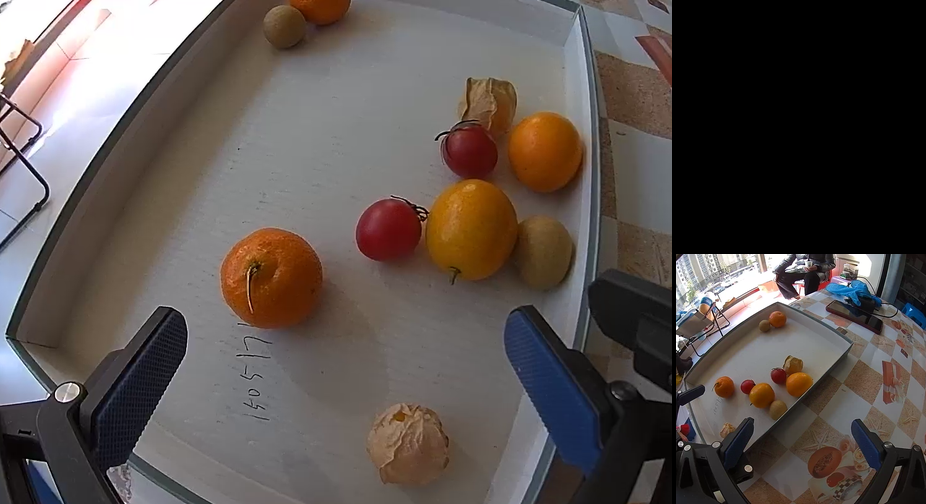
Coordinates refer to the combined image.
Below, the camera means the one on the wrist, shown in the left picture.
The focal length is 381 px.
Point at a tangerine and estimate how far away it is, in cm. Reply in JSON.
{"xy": [272, 278], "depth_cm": 11.6}
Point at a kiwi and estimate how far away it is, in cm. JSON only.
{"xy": [543, 252], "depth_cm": 12.3}
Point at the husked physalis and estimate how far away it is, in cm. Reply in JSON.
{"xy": [488, 103], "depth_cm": 15.3}
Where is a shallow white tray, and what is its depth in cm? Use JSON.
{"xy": [119, 176], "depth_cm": 16.2}
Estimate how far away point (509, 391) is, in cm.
11.8
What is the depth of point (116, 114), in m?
1.038
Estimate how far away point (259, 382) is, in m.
0.128
